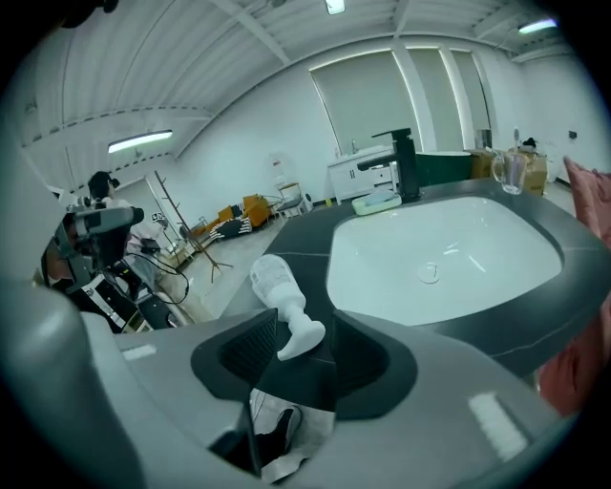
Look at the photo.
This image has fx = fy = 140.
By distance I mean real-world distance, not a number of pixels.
the spot at pixel [228, 203] → the spot at pixel [229, 180] length: 2.0 ft.
the spot at pixel [292, 151] z-depth: 8.1 ft.
the spot at pixel [316, 167]/the spot at pixel [229, 180] farther from lens: The spot at pixel [229, 180].
the spot at pixel [273, 187] to the spot at pixel [311, 268] depth separation: 8.8 ft.
the spot at pixel [228, 203] depth: 11.3 ft.
sensor-to-spot at pixel [266, 164] distance: 8.9 ft.
measured distance the spot at pixel [292, 151] to the spot at pixel [273, 187]: 2.8 ft.
